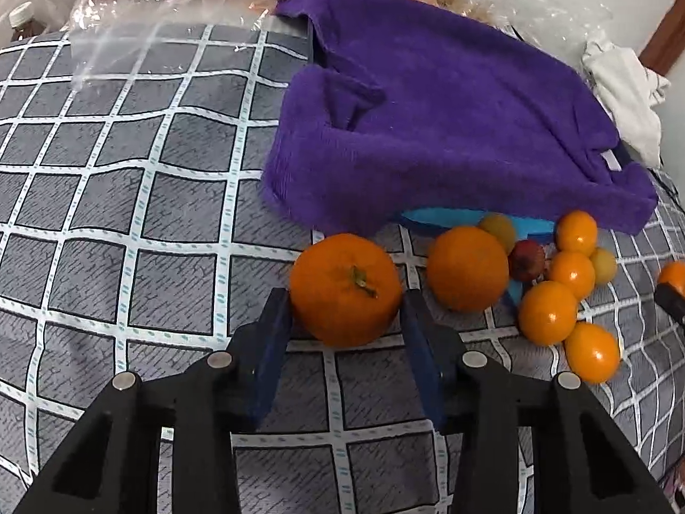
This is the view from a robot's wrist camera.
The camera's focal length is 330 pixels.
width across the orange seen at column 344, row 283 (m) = 0.038
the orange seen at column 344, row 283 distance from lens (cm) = 10.4
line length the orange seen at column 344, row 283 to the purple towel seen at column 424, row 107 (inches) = 6.2
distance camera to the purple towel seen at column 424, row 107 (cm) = 21.4
